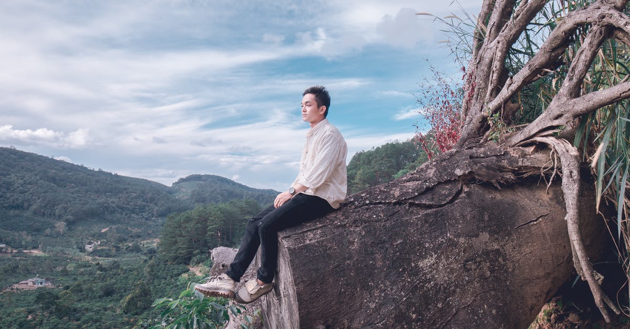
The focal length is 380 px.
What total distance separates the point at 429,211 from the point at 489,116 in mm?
1630

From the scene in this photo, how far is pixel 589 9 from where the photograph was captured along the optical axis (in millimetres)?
3328

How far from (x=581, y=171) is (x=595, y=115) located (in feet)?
1.72

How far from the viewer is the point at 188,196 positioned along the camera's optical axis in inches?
1704

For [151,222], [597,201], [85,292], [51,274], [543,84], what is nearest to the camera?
[597,201]

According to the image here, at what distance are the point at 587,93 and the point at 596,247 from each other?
1.49m

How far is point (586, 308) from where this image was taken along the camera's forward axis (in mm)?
3912

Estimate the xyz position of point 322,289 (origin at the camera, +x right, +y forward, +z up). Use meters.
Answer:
(0.05, 2.51, -0.83)

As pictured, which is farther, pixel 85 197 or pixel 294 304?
pixel 85 197

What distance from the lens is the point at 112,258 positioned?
26.5 metres

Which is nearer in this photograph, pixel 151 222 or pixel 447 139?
pixel 447 139

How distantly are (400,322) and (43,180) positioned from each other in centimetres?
4443

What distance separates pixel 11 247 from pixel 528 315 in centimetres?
3155

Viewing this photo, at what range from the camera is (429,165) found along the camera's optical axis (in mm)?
3496

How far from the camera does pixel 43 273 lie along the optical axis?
70.3 ft

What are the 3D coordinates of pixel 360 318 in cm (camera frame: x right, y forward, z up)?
(31, 255, -103)

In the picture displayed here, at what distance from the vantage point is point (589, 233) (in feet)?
11.8

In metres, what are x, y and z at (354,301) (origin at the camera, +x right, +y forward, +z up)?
(0.27, 2.55, -0.92)

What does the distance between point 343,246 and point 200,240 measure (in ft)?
65.2

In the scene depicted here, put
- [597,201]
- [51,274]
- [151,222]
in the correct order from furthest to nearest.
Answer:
[151,222]
[51,274]
[597,201]

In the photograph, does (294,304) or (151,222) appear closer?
(294,304)

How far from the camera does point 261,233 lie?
2.75 meters

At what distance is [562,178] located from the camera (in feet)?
11.0
